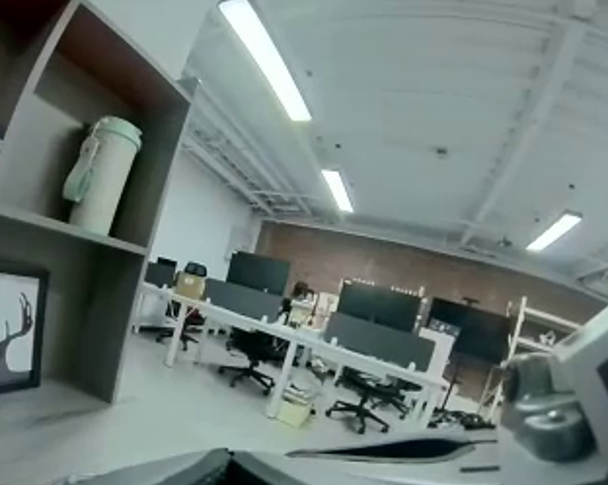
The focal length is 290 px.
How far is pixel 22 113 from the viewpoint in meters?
0.217

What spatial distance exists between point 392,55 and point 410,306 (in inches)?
72.45

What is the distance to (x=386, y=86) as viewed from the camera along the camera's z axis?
2.472m

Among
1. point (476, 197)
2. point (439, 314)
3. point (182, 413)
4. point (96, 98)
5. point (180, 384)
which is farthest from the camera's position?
point (439, 314)

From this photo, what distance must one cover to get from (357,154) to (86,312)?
3.549 meters

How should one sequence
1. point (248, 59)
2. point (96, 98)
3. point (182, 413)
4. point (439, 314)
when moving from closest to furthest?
point (96, 98) < point (182, 413) < point (248, 59) < point (439, 314)

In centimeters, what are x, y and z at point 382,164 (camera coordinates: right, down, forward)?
(95.4, -93.9, 368.2)

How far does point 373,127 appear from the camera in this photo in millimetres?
3061

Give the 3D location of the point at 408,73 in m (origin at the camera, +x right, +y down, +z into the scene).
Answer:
(0.841, -1.315, 2.269)

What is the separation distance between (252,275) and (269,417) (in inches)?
50.35

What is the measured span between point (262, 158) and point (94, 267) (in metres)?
3.706

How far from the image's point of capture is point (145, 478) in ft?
0.192

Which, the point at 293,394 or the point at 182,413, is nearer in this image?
the point at 182,413

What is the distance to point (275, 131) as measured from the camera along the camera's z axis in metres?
3.463

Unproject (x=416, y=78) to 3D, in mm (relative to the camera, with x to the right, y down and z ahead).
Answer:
(910, -1288, 2303)

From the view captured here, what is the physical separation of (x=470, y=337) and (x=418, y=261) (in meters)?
1.408

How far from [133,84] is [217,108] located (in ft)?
9.490

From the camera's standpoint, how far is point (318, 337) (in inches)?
90.06

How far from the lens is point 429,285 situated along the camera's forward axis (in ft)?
15.419

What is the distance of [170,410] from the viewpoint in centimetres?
166.8

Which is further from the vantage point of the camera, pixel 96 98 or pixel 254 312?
pixel 254 312

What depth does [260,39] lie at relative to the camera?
1698mm
